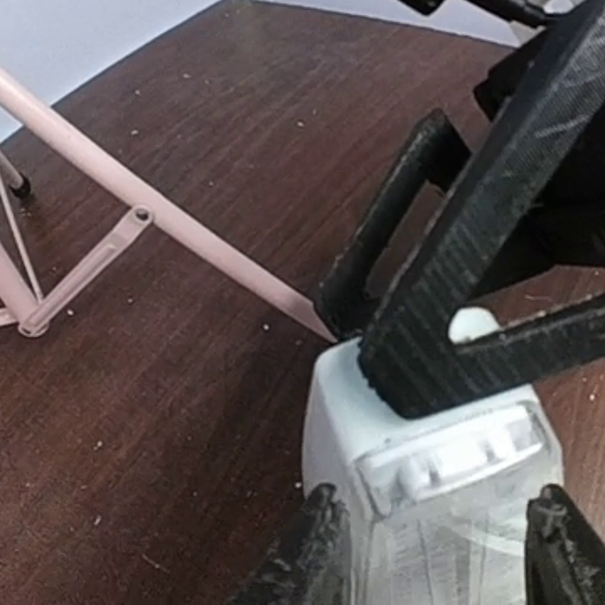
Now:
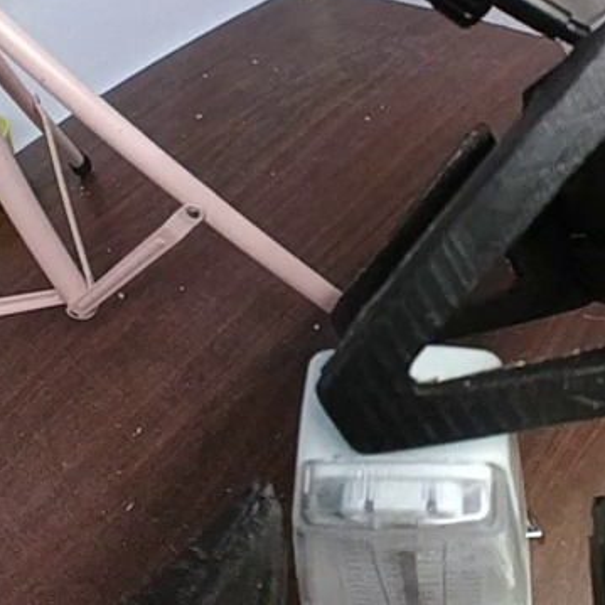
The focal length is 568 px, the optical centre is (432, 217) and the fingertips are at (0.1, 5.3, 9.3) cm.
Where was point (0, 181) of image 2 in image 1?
out of view
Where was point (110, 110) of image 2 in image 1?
[59, 119]
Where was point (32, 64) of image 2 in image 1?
out of view
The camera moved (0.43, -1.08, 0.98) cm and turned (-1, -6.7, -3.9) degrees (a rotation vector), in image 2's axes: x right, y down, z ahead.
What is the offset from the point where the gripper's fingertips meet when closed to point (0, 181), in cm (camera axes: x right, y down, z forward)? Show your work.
Same point in image 1: out of view, so can't triangulate
Depth by eye ≈ 23.0 cm
Right of the camera ≈ -21.8 cm
Down from the camera ≈ -1.8 cm
Offset = (right, down, depth) − fingertips = (-21.8, -1.8, 23.0) − (0.1, 5.3, 9.3) = (-21.9, -7.1, 13.7) cm
Would the fingertips close on that exact spot? no
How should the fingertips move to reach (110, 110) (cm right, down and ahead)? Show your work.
Same point in image 1: (59, 119)
Lens distortion: too large to triangulate
Depth by eye ≈ 21.2 cm
Right of the camera ≈ -13.7 cm
Down from the camera ≈ -4.6 cm
Offset = (right, down, depth) − fingertips = (-13.7, -4.6, 21.2) − (0.1, 5.3, 9.3) = (-13.8, -9.9, 11.9) cm
Would the fingertips close on that exact spot? no
